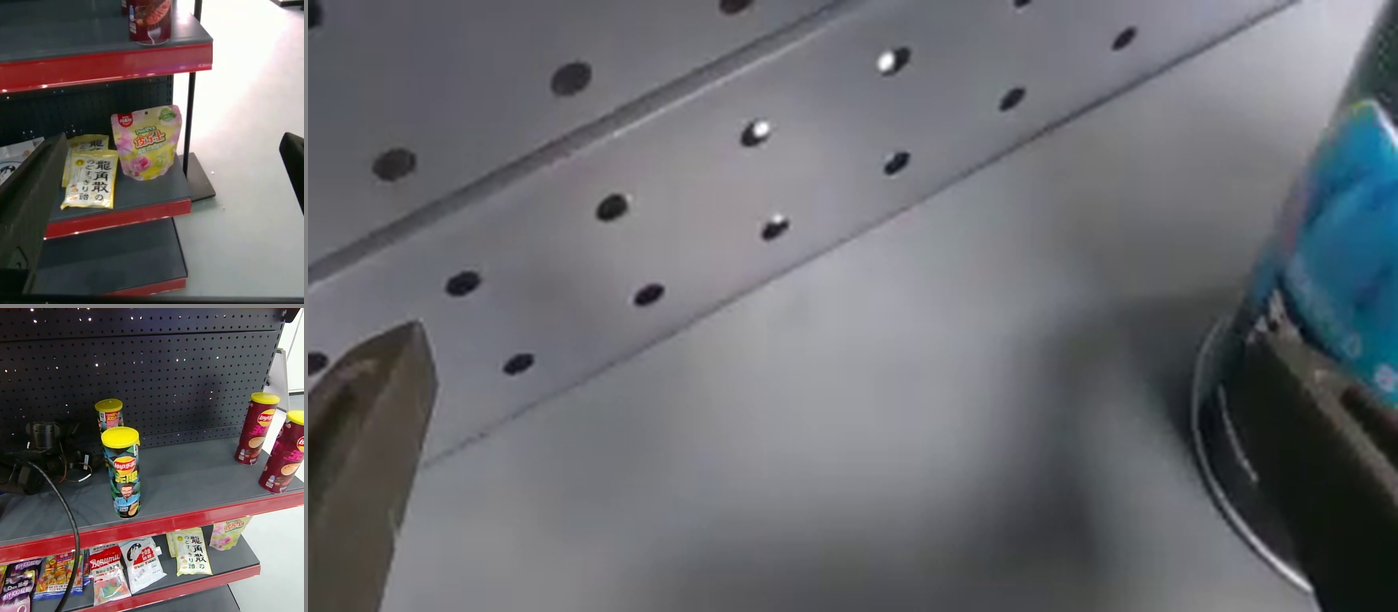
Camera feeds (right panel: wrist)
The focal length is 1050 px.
How far into the scene is the spot at pixel x=360, y=186, counting from the camera?
Options: 96 mm | 345 mm | 225 mm | 147 mm

147 mm

Depth of the spot at pixel x=1198, y=460 minus depth of the spot at pixel x=446, y=157?
Options: 33 mm | 53 mm | 135 mm | 85 mm

33 mm

Estimate the true distance between the spot at pixel x=360, y=186 and the spot at pixel x=928, y=512.
Options: 105 mm | 192 mm | 351 mm

105 mm

What's the camera's distance to the spot at pixel x=462, y=193?
Options: 158 mm | 318 mm

158 mm

